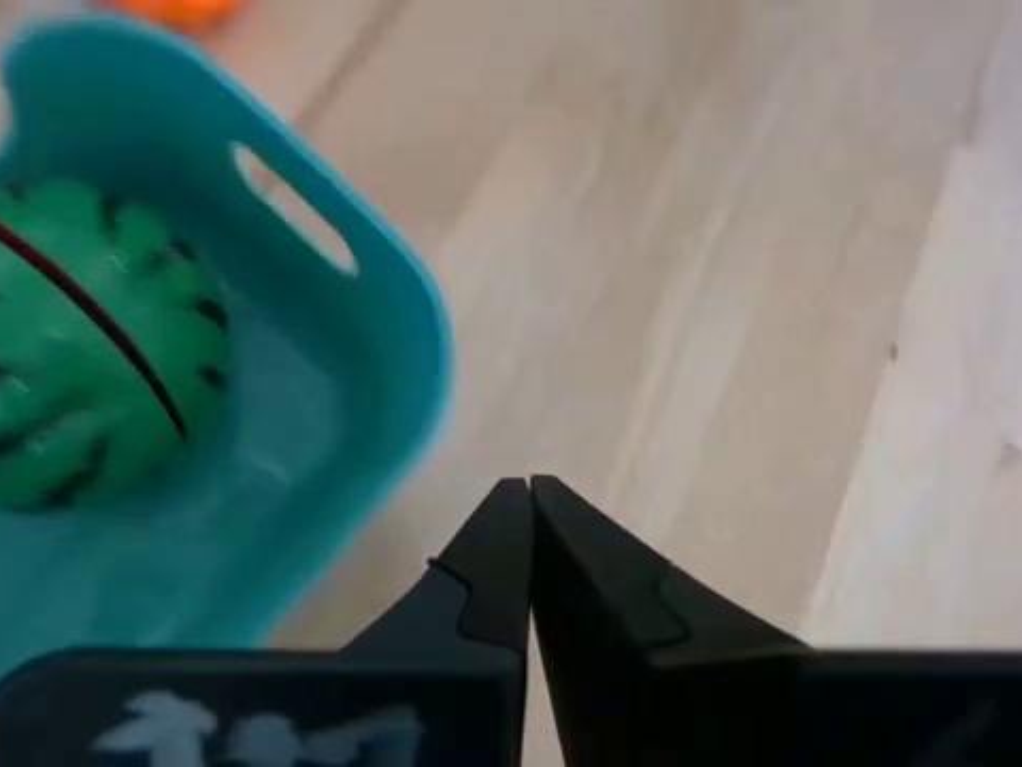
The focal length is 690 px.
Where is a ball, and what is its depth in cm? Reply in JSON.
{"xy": [41, 322], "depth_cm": 11.4}
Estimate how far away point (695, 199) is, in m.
0.210
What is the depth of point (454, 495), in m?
0.176
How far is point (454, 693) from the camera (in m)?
0.034
